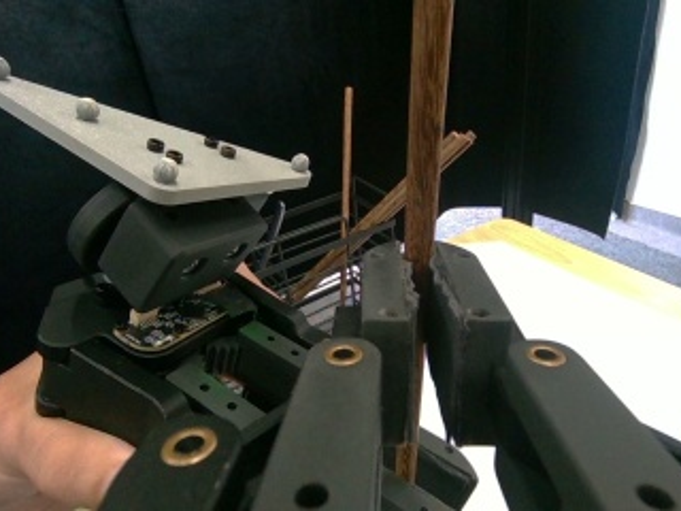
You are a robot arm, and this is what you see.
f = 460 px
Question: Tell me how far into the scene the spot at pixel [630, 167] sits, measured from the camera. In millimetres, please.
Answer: 1715 mm

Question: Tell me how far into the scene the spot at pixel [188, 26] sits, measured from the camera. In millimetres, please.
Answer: 1010 mm

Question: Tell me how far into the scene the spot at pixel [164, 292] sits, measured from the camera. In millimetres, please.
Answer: 134 mm

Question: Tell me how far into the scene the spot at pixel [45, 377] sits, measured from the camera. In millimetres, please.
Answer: 138 mm

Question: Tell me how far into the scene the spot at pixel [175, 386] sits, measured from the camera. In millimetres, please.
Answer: 133 mm

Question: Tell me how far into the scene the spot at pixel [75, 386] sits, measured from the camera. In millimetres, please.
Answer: 135 mm

